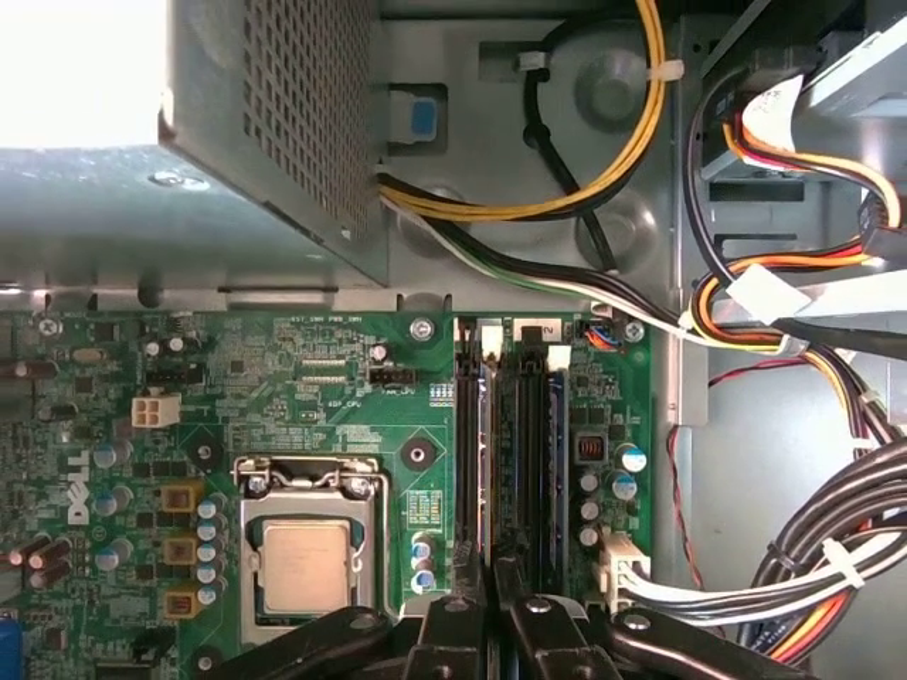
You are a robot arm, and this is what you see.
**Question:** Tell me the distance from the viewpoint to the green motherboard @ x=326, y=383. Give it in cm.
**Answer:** Somewhere near 19.6 cm.

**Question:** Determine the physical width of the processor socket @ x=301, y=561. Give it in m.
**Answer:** 0.030 m wide.

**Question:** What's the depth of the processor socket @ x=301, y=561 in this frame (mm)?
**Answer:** 191 mm from the camera.

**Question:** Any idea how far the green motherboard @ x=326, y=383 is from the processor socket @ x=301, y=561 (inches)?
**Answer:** Estimated: 2.4 in.

